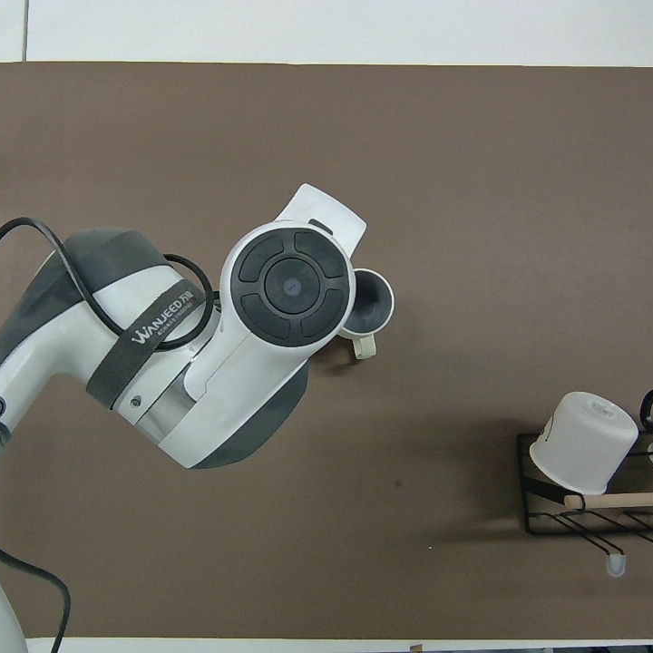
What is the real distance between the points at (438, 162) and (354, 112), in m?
0.141
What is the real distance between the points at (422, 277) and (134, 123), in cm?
46.3
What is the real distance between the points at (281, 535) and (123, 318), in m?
0.545
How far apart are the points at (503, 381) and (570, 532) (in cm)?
21.4
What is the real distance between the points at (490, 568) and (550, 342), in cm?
31.3
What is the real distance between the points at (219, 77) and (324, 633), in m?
0.776
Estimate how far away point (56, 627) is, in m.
0.813
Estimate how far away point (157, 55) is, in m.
0.903
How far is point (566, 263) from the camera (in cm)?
87.1
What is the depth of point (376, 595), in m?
0.816
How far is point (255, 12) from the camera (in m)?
0.913
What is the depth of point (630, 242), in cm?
87.3
